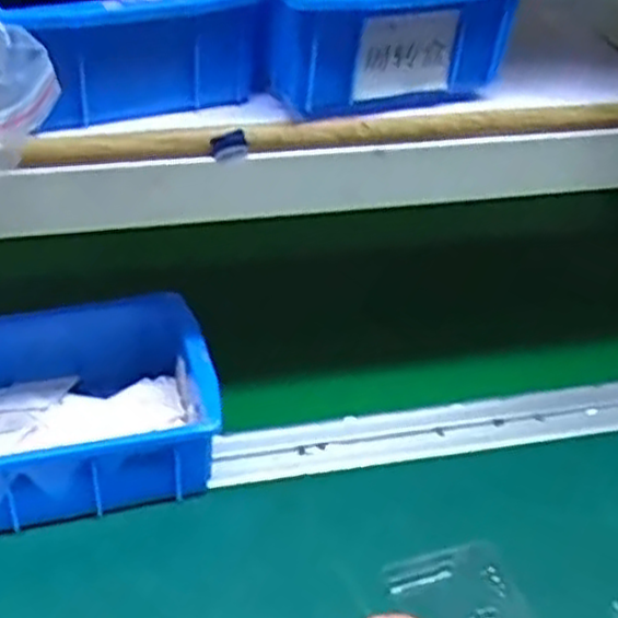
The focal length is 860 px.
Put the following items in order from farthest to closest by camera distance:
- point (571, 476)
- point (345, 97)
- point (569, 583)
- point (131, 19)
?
1. point (571, 476)
2. point (569, 583)
3. point (345, 97)
4. point (131, 19)

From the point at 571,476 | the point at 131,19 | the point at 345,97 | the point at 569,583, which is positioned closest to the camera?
the point at 131,19

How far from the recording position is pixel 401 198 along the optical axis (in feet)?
1.560

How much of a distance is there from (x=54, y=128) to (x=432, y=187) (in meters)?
0.204

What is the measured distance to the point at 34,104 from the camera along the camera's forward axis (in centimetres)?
36.0

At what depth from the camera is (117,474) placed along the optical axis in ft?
1.609

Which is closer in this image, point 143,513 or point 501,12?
point 501,12

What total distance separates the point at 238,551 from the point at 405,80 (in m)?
0.283

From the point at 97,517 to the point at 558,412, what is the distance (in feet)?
1.056

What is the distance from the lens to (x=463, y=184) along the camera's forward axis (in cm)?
47.6

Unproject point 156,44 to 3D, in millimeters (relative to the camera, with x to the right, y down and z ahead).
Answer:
(-71, -123, 392)

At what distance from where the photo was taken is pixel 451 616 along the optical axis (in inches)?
18.97

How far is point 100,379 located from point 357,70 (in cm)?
29.9

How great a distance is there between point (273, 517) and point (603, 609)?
0.628ft

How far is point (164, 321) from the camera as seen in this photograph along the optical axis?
0.587 metres

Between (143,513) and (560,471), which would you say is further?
(560,471)

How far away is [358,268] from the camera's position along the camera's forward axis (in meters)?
0.805

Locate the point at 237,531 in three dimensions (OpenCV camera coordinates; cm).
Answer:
(-4.3, 13.2, 51.5)

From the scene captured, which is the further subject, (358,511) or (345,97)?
(358,511)

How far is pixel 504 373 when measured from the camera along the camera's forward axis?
2.139 ft

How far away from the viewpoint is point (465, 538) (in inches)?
20.13

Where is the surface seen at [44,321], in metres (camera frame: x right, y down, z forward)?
(-0.180, 0.008, 0.574)
